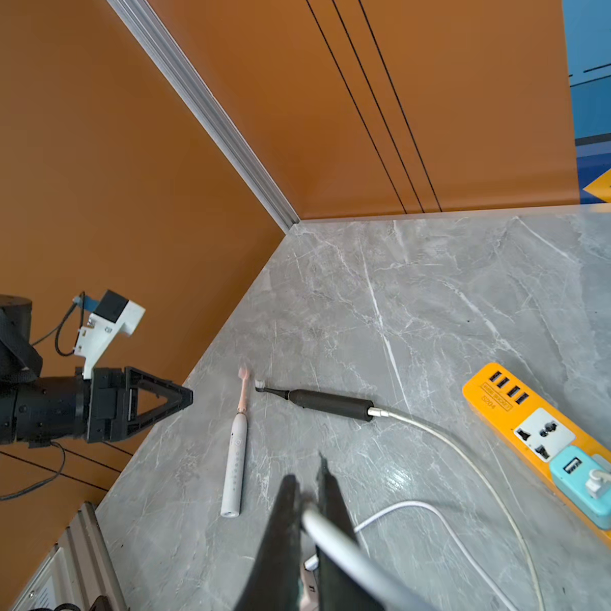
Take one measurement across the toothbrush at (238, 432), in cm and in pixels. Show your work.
Physical size ≈ 22.8 cm
Opposite edges: (229, 517), (246, 368)
Size in the image = √((246 - 229)² + (517 - 368)²) = 150 px
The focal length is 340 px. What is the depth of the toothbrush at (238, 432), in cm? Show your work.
Depth = focal length × physical size / size in the image = 340 × 22.8 / 150 = 51.7 cm
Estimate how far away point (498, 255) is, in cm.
47.6
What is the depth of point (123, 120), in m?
0.639
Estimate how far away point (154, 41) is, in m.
0.641
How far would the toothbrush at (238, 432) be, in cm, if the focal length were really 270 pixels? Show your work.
Depth = focal length × physical size / size in the image = 270 × 22.8 / 150 = 41.0 cm
